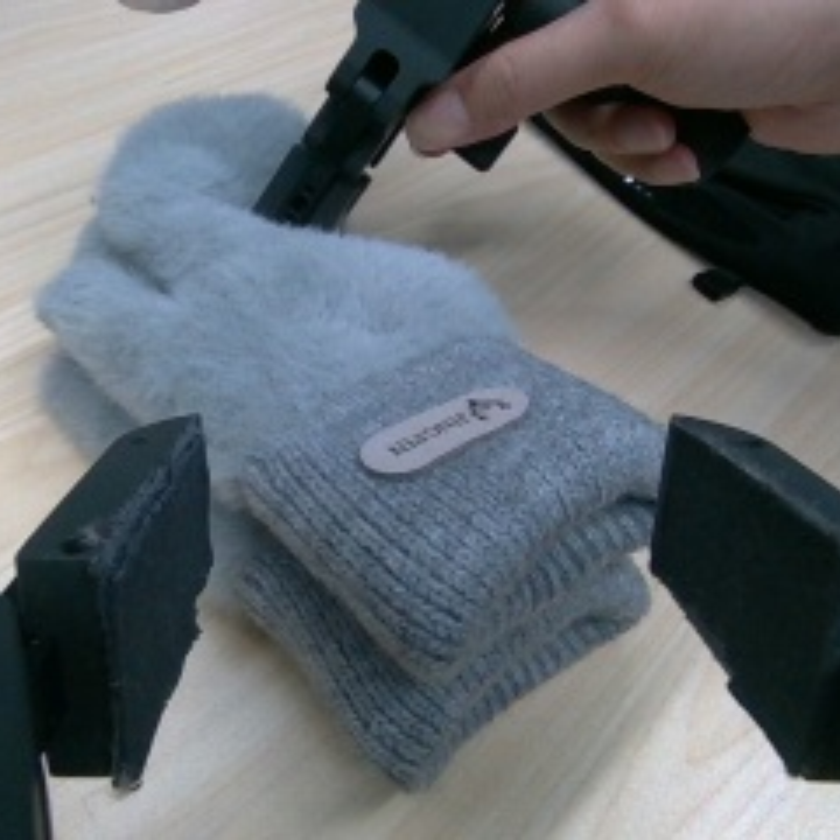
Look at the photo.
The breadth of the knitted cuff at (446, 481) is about 7.1cm.
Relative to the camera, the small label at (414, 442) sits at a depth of 15.7cm.
